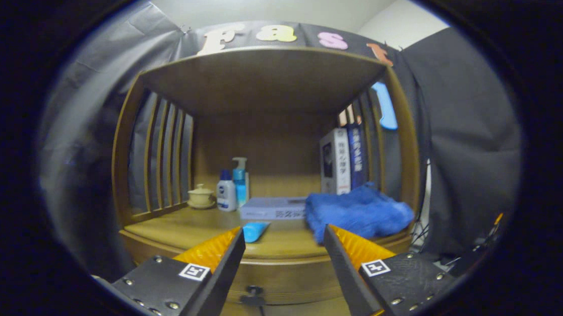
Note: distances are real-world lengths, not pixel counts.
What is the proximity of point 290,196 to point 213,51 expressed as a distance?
0.528 meters

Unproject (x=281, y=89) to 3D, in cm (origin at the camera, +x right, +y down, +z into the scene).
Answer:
(0.0, -21.2, 40.8)

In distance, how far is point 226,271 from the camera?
0.241ft

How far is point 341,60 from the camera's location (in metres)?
0.266

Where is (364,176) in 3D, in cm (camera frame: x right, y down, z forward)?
(20.3, 5.1, 36.8)

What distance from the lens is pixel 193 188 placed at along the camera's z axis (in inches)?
20.74

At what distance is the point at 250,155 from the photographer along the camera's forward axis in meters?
0.556

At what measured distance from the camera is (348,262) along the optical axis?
7.4cm

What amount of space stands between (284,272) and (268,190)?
15.10 inches

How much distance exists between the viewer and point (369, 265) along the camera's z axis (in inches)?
2.37

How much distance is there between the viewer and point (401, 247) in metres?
0.170

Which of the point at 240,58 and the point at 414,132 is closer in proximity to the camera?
the point at 414,132

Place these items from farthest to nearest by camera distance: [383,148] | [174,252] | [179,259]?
[383,148], [174,252], [179,259]

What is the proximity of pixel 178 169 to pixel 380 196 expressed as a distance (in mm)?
532

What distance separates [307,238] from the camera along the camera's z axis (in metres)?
0.243

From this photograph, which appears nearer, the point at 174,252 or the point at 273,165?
the point at 174,252

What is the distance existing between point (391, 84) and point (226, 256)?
15.49 inches
